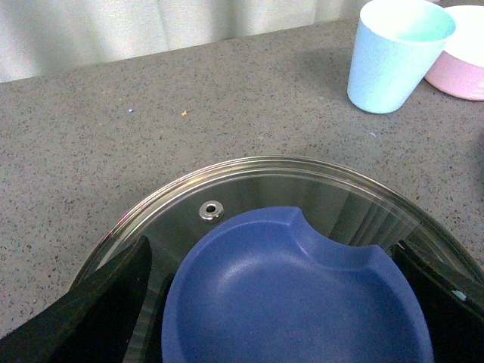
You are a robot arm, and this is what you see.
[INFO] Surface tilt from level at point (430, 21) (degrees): 75
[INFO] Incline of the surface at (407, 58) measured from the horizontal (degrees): 80
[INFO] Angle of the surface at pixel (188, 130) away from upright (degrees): 90
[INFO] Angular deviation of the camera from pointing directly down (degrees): 37
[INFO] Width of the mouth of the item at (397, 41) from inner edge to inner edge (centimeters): 7.1
